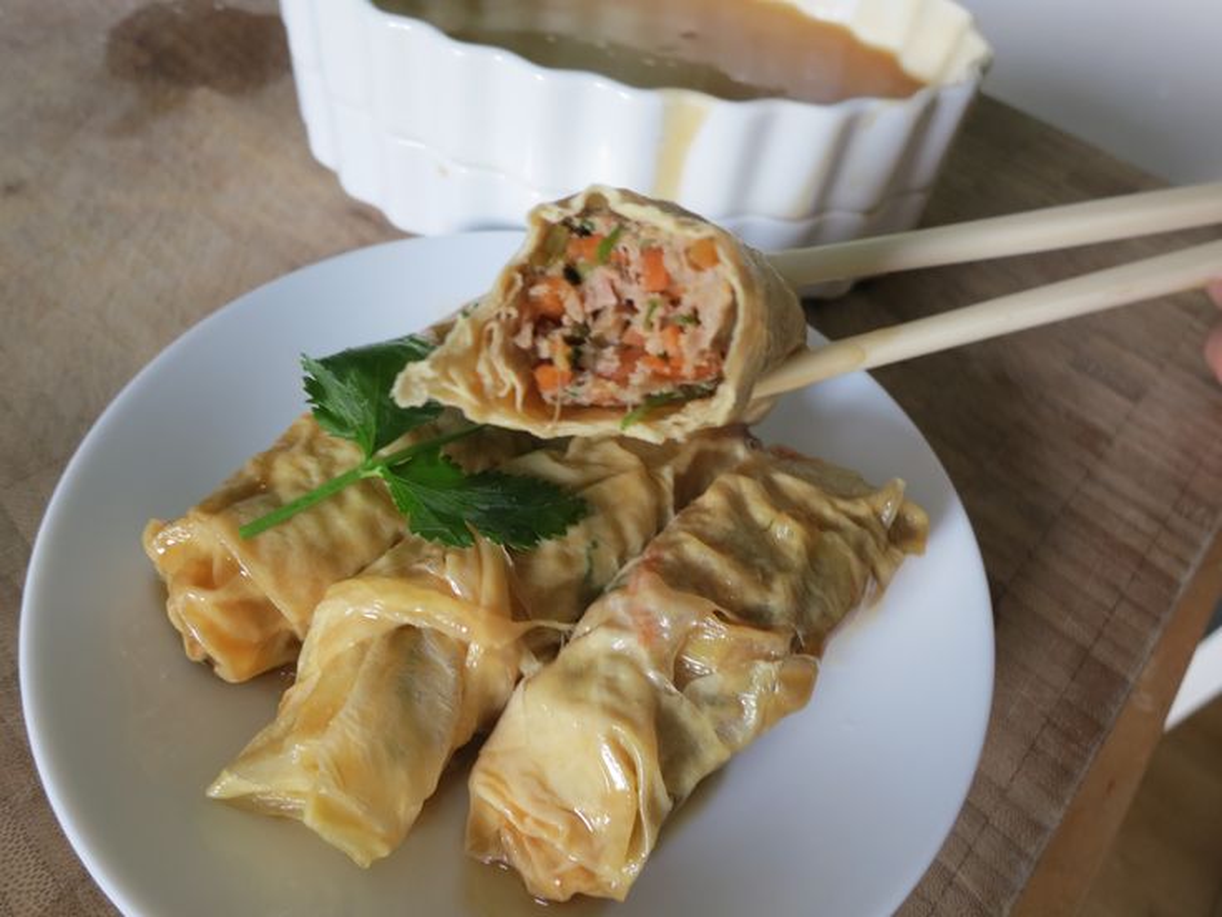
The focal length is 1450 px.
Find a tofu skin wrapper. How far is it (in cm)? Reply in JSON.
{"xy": [447, 645], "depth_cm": 28.3}
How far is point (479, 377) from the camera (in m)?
0.269
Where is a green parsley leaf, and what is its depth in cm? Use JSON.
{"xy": [479, 504], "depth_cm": 28.9}
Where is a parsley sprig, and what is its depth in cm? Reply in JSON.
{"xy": [419, 462], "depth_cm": 29.4}
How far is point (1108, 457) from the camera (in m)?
0.387
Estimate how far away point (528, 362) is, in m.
0.279
